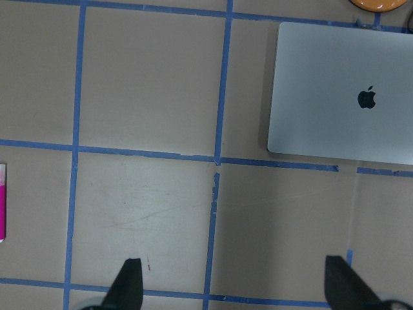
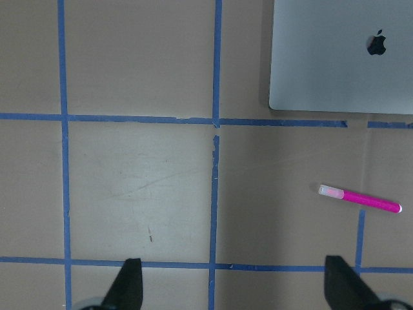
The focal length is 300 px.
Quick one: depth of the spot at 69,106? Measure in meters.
0.471
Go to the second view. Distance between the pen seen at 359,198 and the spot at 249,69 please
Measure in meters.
0.265
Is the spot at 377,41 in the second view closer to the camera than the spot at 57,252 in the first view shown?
yes
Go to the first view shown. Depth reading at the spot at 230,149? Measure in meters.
0.504
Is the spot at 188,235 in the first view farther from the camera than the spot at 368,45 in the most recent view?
yes
